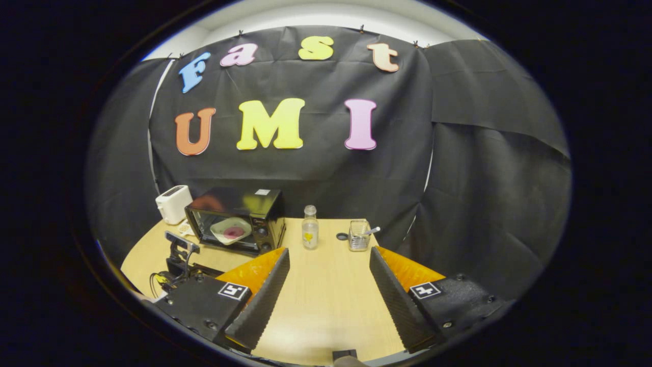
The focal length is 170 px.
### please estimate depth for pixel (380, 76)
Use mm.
664 mm

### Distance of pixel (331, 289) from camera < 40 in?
yes

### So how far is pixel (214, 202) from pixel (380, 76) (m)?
1.048 m

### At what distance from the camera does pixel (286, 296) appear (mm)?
341 mm

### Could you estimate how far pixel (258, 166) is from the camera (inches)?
31.1 in

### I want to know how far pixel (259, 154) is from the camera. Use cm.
77.2 cm

